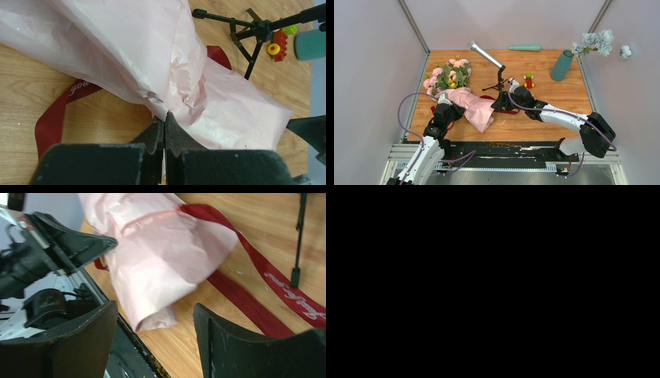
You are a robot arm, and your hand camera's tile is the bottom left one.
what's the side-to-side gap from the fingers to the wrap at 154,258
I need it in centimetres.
left: 0.3 cm
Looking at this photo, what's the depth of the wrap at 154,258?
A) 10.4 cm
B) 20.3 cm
B
